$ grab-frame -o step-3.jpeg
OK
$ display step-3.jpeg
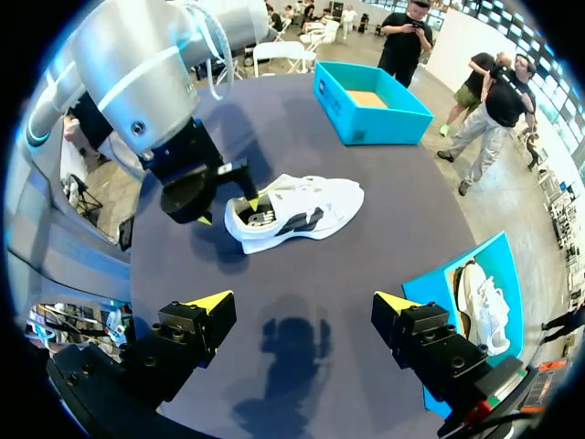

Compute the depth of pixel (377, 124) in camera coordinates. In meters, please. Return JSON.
{"value_m": 0.462}
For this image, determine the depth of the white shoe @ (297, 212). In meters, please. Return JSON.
{"value_m": 0.330}
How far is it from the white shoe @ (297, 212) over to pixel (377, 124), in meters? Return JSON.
{"value_m": 0.363}
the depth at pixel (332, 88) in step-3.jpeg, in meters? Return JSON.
{"value_m": 0.485}
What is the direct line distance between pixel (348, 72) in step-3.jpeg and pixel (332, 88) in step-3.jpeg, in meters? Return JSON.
{"value_m": 0.248}
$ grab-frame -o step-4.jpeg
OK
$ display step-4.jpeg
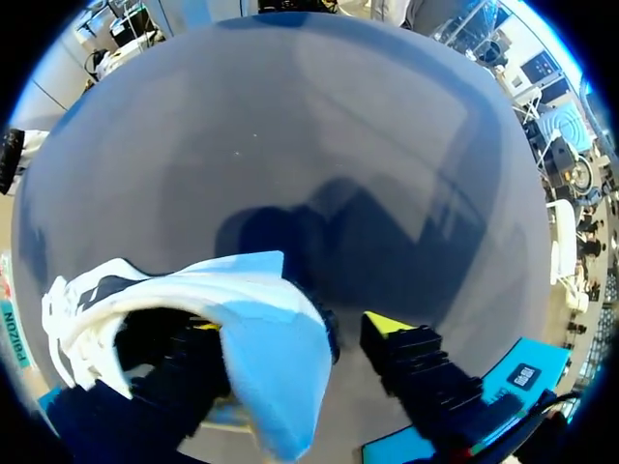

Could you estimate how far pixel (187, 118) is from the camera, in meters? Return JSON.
{"value_m": 0.149}
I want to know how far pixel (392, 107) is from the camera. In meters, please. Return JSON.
{"value_m": 0.174}
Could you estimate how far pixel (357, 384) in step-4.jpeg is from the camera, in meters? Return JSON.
{"value_m": 0.151}
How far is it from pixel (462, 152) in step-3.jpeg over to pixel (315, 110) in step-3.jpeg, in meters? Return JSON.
{"value_m": 2.568}
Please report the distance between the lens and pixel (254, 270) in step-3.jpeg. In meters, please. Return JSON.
{"value_m": 0.369}
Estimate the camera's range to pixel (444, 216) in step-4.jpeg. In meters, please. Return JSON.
{"value_m": 0.171}
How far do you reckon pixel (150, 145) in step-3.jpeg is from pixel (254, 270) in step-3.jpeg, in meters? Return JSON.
{"value_m": 0.297}
